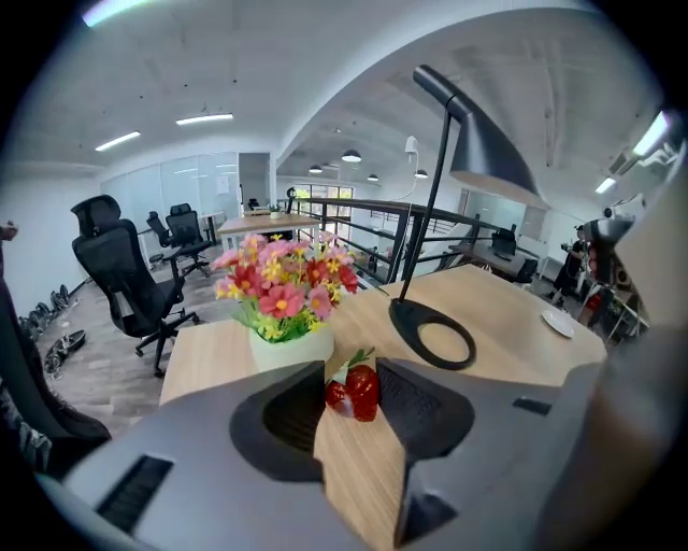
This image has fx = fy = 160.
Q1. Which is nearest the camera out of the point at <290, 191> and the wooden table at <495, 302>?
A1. wooden table at <495, 302>

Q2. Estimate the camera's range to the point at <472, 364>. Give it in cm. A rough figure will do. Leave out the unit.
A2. 24

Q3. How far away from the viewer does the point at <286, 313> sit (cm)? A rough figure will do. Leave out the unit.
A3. 12

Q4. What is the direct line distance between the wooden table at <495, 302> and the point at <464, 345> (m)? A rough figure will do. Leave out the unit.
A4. 0.32

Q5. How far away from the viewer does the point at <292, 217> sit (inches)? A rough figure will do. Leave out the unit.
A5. 74

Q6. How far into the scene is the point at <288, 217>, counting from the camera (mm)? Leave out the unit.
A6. 1840

